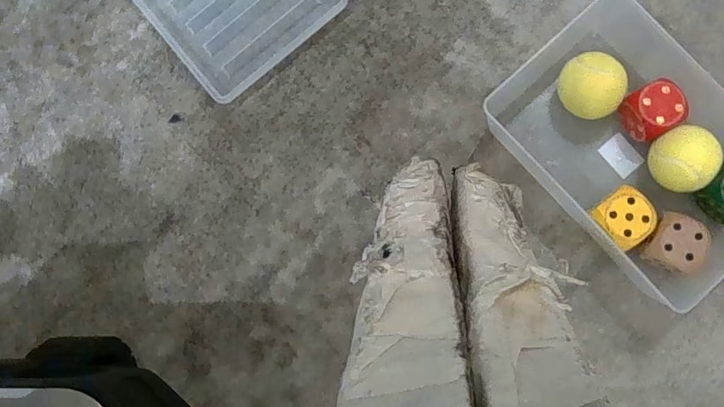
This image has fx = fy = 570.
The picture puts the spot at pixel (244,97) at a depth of 618 mm.
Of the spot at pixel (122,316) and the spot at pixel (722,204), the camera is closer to the spot at pixel (722,204).
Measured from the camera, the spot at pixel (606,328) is 548 mm away.
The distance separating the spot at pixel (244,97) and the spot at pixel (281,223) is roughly 142 mm.
